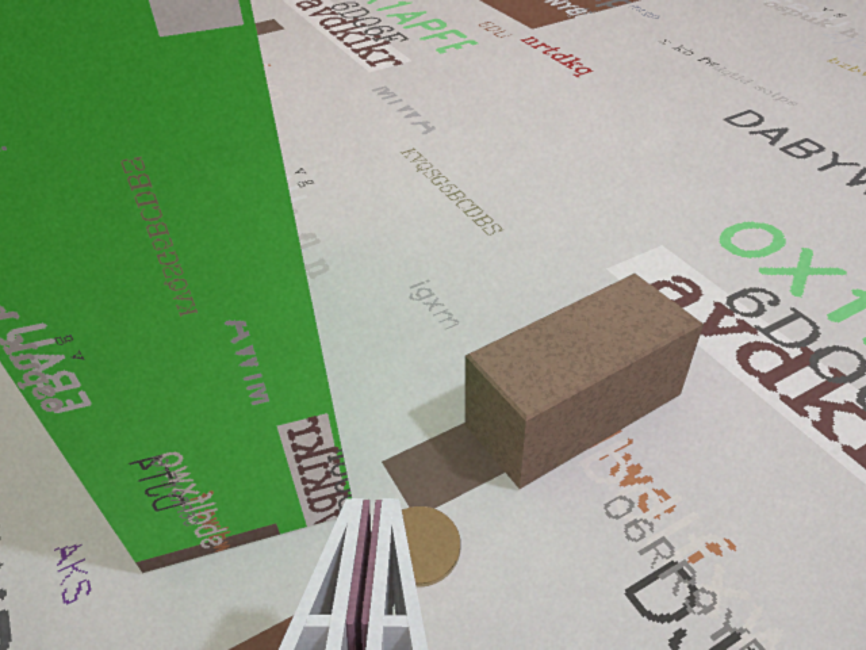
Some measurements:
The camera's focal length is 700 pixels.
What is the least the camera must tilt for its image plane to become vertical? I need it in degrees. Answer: about 44 degrees
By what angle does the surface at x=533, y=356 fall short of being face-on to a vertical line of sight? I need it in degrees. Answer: about 0 degrees
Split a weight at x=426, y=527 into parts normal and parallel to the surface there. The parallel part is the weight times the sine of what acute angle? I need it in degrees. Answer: about 0 degrees
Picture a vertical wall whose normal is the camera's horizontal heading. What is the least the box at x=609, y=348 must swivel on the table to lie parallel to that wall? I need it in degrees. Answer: about 32 degrees
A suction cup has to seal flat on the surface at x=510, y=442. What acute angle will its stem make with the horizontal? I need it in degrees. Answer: about 0 degrees
